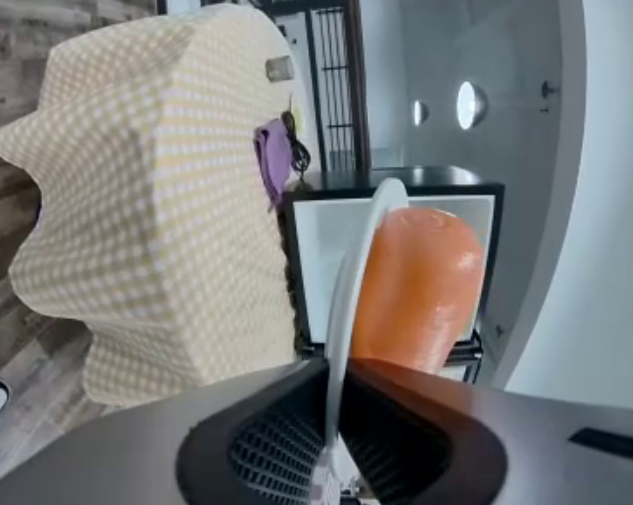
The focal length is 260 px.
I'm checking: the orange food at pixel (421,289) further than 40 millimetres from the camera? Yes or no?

yes

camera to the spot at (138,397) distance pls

303 millimetres from the camera.

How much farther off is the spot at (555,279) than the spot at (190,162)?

Looks like 960 millimetres.

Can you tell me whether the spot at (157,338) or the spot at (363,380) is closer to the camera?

The spot at (363,380) is closer.

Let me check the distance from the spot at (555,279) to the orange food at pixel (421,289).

roughly 1785 millimetres

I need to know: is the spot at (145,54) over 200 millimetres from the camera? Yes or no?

yes

